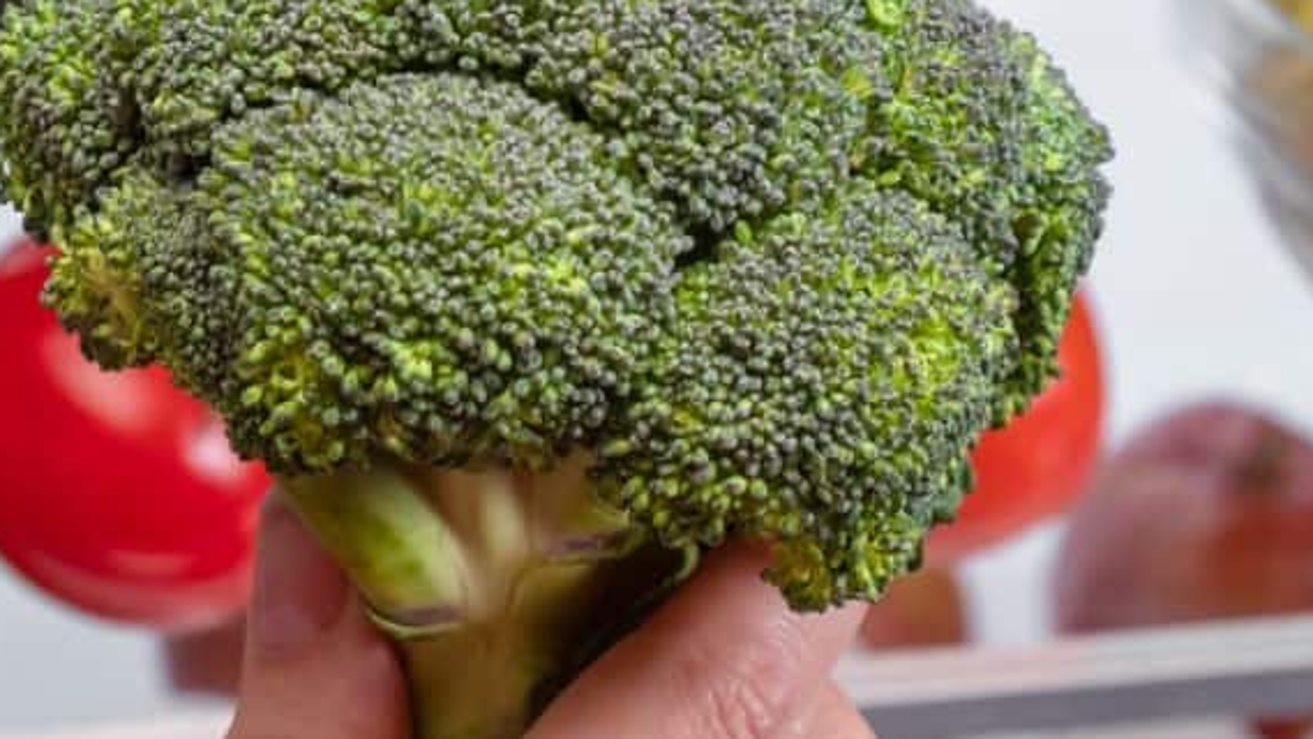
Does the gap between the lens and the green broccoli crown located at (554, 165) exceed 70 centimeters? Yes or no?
No.
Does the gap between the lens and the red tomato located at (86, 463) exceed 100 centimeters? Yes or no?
No.
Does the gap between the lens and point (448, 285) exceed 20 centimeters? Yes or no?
Yes.
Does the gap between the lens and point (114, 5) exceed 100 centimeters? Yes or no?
No.
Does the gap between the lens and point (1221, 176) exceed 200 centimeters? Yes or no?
No.
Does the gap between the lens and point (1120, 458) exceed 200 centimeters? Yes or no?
No.
